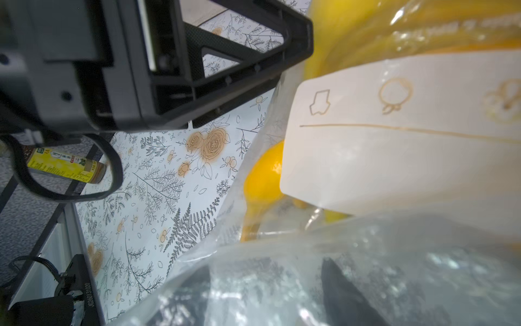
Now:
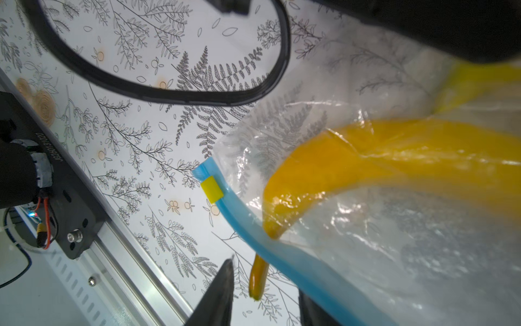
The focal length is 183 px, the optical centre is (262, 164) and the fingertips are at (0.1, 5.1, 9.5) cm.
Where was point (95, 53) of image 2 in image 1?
[133, 218]
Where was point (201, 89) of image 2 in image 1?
[185, 231]
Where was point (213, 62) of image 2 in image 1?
[193, 211]
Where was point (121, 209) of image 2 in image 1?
out of view
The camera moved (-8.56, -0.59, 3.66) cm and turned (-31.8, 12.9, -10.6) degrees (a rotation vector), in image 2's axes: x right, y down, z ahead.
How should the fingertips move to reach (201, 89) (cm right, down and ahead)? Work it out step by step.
Match in image 1: (185, 231)
Lens distortion: small
Without the rotation = (185, 231) rotated by (31.8, -12.9, 10.6) degrees = (130, 107)
Parallax in x = 130 - 201 = -71 px
Pixels from centre = 130 - 262 = -132 px
Depth = (focal length × move right - pixels from centre × move ahead) / parallax = (183 × (-8.56) - (-132) × 3.66) / (-71) = (-1566.48 - (-483.12)) / (-71) = -1083.36 / (-71) = 15.3 cm
Right of the camera ≈ -5.2 cm
Down from the camera ≈ -5.9 cm
Offset = (right, down, depth) - fingertips = (-5.2, -5.9, 15.3) - (0.1, 5.1, 9.5) = (-5.3, -11.0, 5.8) cm
Would the fingertips close on that exact spot? no
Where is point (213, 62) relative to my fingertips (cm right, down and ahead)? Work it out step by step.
Match in image 1: (193, 211)
Lens distortion: small
Without the rotation = (193, 211) rotated by (31.8, -12.9, 10.6) degrees = (138, 85)
Parallax in x = 138 - 213 = -75 px
Pixels from centre = 138 - 262 = -124 px
Depth = (focal length × move right - pixels from centre × move ahead) / parallax = (183 × (-8.56) - (-124) × 3.66) / (-75) = (-1566.48 - (-453.84)) / (-75) = -1112.64 / (-75) = 14.8 cm
Right of the camera ≈ -4.0 cm
Down from the camera ≈ -7.7 cm
Offset = (right, down, depth) - fingertips = (-4.0, -7.7, 14.8) - (0.1, 5.1, 9.5) = (-4.1, -12.8, 5.3) cm
Would the fingertips close on that exact spot? no
